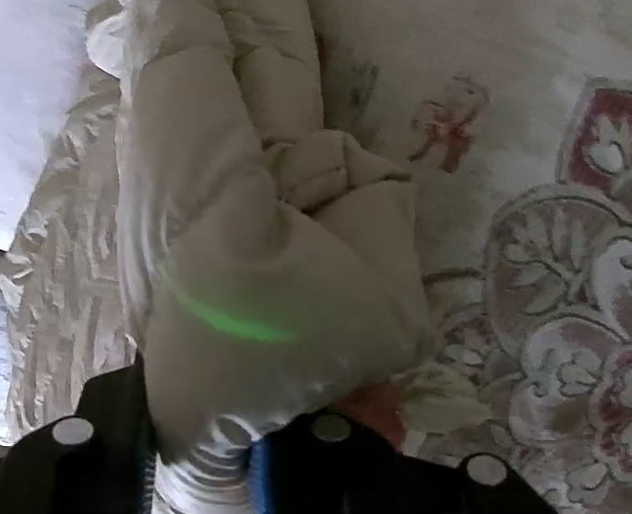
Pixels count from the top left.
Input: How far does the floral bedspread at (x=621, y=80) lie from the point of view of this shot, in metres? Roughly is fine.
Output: I'd estimate 0.10 m.
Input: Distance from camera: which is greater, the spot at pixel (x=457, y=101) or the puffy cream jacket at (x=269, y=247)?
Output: The spot at pixel (x=457, y=101) is the farther one.
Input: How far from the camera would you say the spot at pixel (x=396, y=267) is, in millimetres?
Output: Estimated at 108 mm.
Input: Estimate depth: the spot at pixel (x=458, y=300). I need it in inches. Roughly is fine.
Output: Around 5 in.
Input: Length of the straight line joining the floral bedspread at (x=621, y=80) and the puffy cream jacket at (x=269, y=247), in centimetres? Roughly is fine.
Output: Somewhere around 9 cm.
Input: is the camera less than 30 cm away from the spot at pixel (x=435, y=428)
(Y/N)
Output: Y
